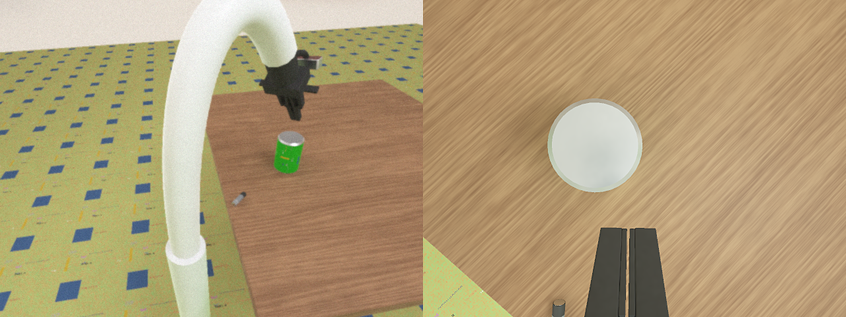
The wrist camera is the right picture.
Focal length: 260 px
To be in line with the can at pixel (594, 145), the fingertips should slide 27 mm to the left.
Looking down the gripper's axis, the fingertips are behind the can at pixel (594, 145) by 96 mm.
